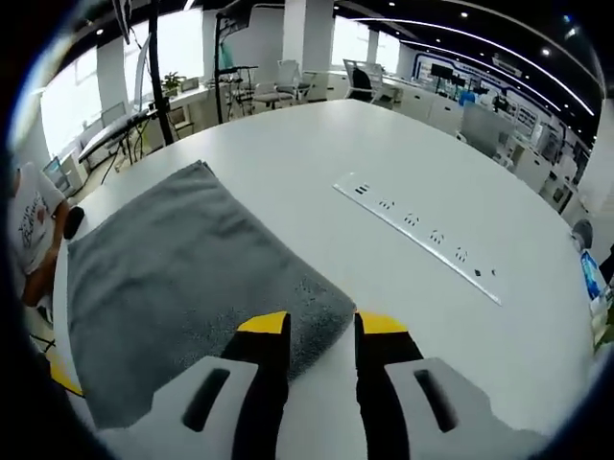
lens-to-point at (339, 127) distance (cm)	47.9
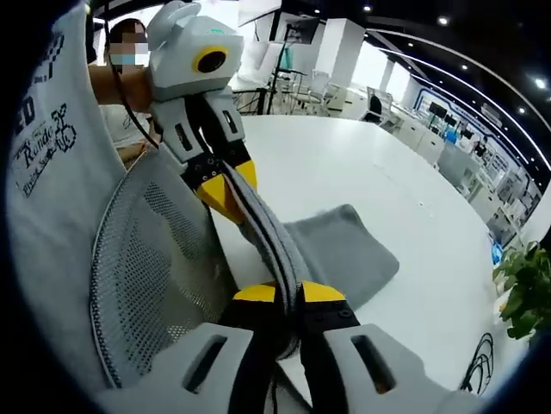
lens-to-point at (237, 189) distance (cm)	13.6
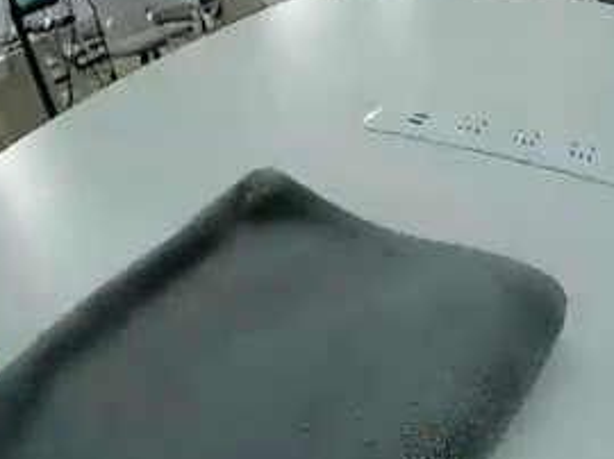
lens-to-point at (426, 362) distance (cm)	15.6
